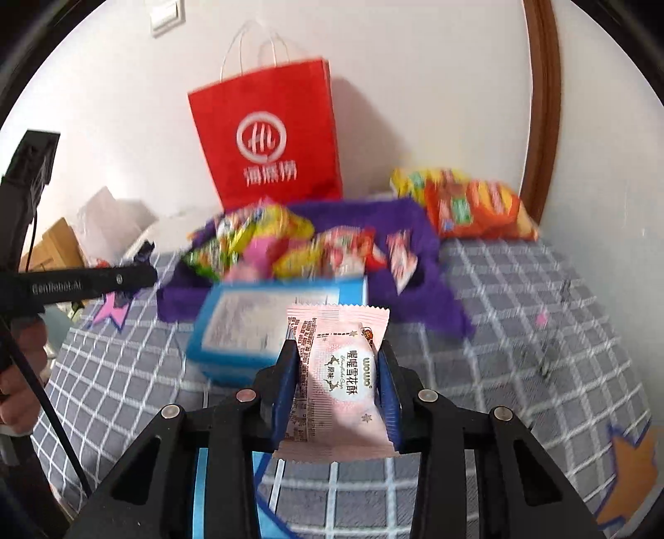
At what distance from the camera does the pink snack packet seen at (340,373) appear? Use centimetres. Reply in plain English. Measured from the camera, the pink snack packet seen at (340,373) is 9.8 cm away.
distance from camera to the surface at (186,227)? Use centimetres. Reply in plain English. The surface at (186,227) sits 48.8 cm from the camera.
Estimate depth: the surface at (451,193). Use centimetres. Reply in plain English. The surface at (451,193) appears at a camera distance of 34.4 cm.
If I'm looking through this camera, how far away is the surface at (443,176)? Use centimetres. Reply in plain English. From the lens, the surface at (443,176) is about 41.2 cm away.
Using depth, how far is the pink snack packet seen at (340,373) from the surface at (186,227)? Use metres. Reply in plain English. Going straight from the pink snack packet seen at (340,373) to the surface at (186,227) covers 0.537 m.
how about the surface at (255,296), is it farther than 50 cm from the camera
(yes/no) no
